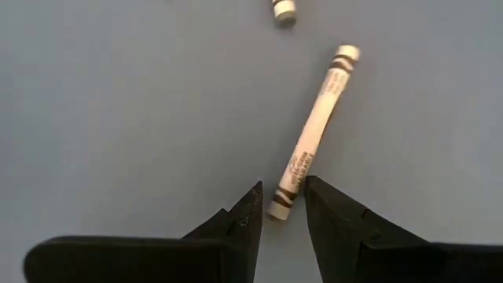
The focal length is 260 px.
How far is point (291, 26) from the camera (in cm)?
11.2
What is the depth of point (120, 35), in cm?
10.5
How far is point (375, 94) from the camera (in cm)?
11.6
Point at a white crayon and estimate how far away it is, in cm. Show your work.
Pixel: (313, 134)
Endpoints: (274, 217), (351, 46)
Apparent size = sqrt((351 - 274)**2 + (217 - 46)**2) = 188 px
Actual size ~ 7.9 cm
Distance = focal length * actual size / apparent size = 260 * 7.9 / 188 = 10.9 cm
